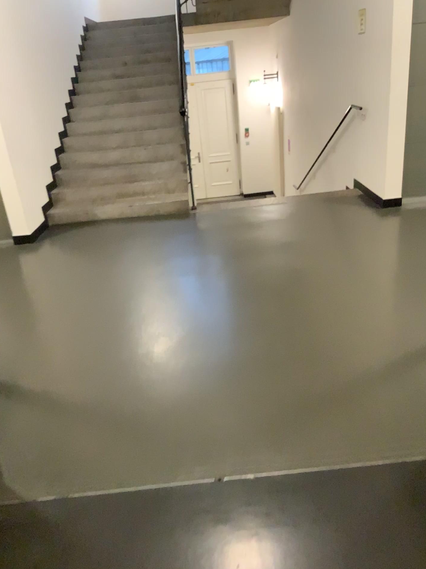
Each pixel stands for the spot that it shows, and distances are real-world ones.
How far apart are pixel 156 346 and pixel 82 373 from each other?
441 mm

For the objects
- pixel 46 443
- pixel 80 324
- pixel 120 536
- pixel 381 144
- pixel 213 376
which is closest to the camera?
pixel 120 536

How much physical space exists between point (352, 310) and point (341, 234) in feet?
4.52

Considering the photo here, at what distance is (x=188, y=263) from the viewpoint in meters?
3.89

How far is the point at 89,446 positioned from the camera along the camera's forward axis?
2.09 meters

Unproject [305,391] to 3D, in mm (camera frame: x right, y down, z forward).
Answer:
(435, 506, 2276)

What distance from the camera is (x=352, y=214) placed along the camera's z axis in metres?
4.67

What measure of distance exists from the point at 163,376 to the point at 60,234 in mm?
2917

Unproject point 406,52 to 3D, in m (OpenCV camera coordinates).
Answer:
(1.69, -2.03, 4.19)

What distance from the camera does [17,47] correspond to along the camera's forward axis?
14.7ft

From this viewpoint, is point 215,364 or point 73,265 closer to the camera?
point 215,364

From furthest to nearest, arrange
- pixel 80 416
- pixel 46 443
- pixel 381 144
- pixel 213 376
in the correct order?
1. pixel 381 144
2. pixel 213 376
3. pixel 80 416
4. pixel 46 443

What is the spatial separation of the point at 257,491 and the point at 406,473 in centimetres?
56

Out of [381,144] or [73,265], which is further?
[381,144]

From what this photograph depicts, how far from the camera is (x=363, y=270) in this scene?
3.44 meters

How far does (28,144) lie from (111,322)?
2565 mm

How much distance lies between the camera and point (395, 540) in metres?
1.54

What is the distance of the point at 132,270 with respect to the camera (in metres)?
3.86

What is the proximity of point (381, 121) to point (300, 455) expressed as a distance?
377 cm

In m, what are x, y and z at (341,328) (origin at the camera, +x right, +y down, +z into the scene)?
(0.74, 0.25, 2.77)

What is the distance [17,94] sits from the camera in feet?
14.7

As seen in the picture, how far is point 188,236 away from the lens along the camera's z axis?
4525mm
